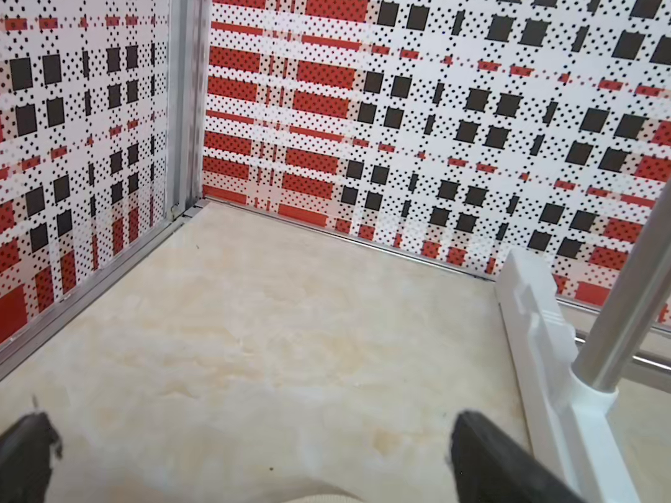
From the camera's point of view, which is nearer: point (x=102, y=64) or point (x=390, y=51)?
point (x=102, y=64)

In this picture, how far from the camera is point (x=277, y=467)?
26.2 cm

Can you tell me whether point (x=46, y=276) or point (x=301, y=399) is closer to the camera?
point (x=301, y=399)

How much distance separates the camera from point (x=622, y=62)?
44.5 cm

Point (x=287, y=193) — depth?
55.7 cm

